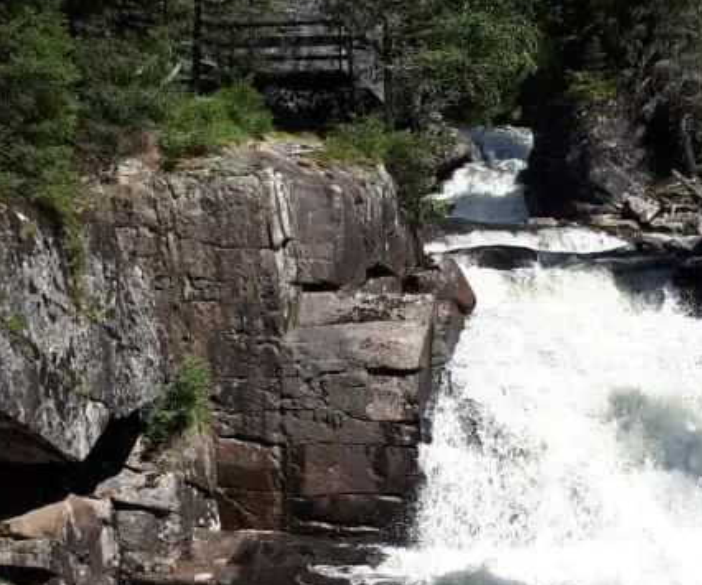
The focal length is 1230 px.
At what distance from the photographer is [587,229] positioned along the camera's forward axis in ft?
93.5

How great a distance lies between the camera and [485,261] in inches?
953

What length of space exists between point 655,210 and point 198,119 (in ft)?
49.5

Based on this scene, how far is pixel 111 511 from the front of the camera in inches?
664

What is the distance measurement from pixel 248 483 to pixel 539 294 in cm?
746

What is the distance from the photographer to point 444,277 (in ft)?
70.1

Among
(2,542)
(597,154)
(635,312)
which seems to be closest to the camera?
(2,542)

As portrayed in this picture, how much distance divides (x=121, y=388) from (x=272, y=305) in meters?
2.83

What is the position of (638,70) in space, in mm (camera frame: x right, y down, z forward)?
(8487, -6557, 36235)

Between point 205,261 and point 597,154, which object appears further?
point 597,154

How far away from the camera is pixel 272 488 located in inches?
714

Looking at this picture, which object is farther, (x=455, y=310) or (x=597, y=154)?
(x=597, y=154)

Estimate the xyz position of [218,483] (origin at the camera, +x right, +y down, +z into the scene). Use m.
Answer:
(-1.98, 2.86, 18.28)

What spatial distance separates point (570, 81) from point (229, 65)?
15.2 metres

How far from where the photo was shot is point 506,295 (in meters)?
22.8

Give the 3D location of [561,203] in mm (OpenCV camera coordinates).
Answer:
(6013, -2542, 35036)

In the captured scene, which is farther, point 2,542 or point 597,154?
point 597,154

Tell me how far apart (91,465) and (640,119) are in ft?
76.7

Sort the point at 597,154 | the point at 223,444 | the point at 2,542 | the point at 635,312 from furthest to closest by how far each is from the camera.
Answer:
the point at 597,154
the point at 635,312
the point at 223,444
the point at 2,542

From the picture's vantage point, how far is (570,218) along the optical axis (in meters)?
33.9

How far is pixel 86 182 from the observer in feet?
60.1

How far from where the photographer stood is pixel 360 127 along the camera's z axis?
72.6 feet

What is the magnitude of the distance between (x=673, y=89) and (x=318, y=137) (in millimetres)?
16045
